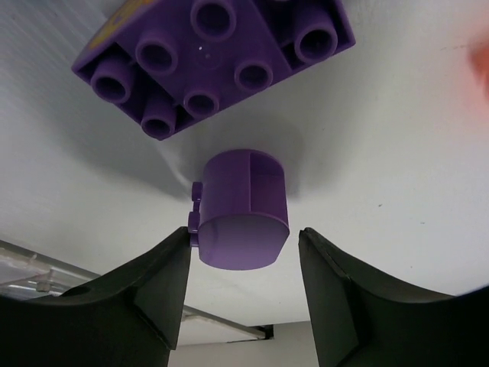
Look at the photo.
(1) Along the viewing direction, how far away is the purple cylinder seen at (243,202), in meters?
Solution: The camera is 0.114 meters from the purple cylinder seen at (243,202).
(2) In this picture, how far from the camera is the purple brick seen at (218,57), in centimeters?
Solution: It's roughly 7.1 centimeters from the lens.
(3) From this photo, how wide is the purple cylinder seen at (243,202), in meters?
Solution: That'd be about 0.045 meters.
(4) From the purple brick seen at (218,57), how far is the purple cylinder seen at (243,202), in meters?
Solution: approx 0.057 meters
